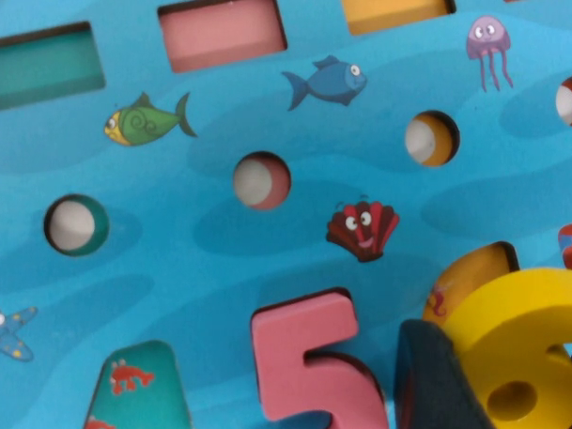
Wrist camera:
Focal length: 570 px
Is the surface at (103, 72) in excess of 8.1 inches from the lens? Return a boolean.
False
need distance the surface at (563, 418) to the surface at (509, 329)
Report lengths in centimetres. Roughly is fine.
About 2 centimetres apart.
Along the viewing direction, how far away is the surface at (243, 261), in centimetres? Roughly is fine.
Approximately 12 centimetres.
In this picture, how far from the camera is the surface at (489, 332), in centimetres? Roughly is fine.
It's 10 centimetres away.
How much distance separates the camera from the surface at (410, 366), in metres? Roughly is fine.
Maybe 0.09 metres.
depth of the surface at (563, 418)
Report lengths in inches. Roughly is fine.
Around 4 inches.
